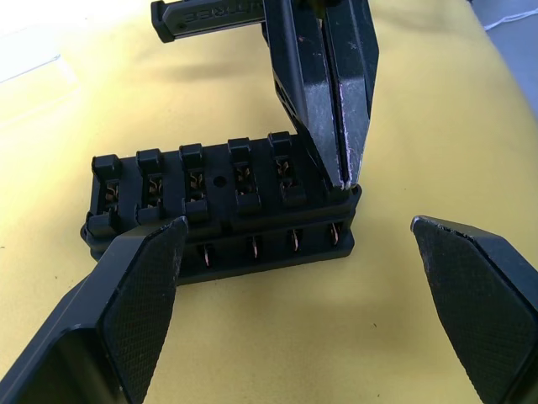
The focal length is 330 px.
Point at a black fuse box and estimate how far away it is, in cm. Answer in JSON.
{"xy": [261, 208], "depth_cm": 10.3}
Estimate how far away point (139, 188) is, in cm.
11.1
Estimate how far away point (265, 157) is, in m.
0.115
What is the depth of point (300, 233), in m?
0.114
